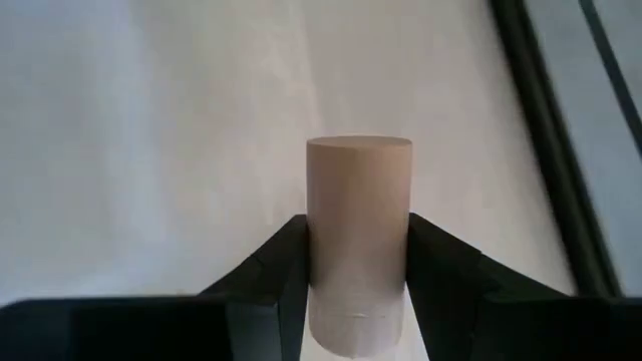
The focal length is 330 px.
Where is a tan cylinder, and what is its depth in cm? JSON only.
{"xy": [357, 164], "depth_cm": 8.5}
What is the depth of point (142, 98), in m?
0.23
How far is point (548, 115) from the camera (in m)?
0.25
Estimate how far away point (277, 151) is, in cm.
23.6
